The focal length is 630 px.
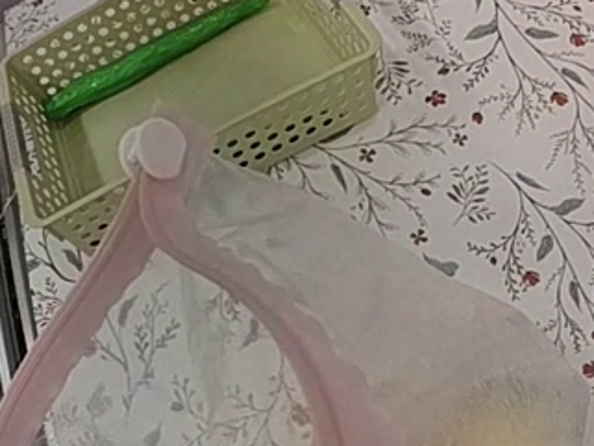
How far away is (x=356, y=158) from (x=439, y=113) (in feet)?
0.261

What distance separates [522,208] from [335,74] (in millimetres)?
169

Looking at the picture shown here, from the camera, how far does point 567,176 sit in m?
0.456

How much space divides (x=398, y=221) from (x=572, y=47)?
23.5 centimetres

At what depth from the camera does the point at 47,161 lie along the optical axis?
0.510 metres

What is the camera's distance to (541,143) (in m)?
0.473

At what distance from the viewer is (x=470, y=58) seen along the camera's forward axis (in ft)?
1.725

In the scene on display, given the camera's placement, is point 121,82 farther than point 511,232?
Yes

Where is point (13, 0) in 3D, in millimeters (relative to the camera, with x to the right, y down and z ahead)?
(-376, -301, 752)

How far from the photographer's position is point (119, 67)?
566 millimetres

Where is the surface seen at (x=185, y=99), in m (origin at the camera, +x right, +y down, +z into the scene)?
(-0.100, -0.113, 0.560)

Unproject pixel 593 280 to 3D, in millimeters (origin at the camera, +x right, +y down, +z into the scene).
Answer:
(211, 39, 414)

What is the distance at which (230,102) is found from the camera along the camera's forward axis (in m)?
0.549

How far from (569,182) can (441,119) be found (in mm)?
115

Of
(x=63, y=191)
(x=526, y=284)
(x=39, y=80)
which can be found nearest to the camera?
(x=526, y=284)

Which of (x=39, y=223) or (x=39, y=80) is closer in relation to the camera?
(x=39, y=223)

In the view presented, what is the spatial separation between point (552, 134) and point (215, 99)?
0.952ft

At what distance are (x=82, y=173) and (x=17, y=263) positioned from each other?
10.0cm

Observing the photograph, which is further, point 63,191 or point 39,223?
point 63,191

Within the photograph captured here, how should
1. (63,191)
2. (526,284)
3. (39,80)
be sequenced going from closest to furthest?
(526,284), (63,191), (39,80)

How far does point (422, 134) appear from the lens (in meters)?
0.498

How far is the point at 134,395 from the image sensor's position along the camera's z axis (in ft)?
1.397

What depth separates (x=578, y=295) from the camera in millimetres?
412
